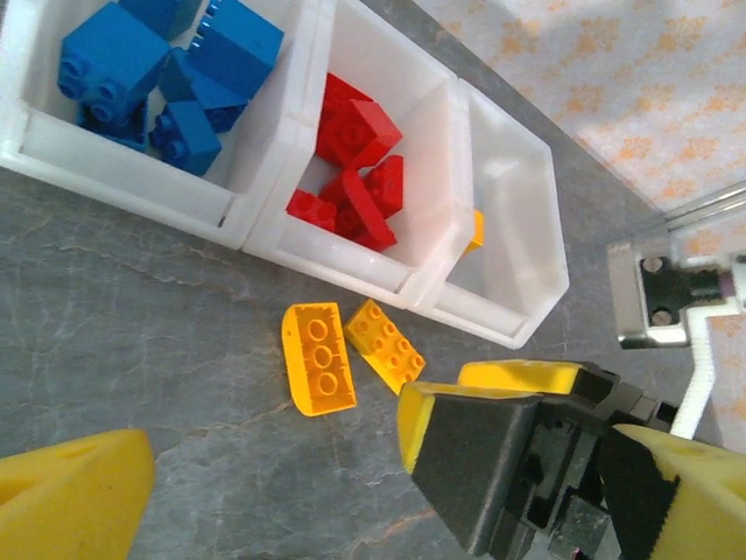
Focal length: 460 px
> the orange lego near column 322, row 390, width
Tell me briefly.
3.6 centimeters, roughly.
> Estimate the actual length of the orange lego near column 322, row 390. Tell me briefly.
About 6.4 centimeters.
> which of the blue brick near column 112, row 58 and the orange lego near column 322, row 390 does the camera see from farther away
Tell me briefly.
It's the orange lego.
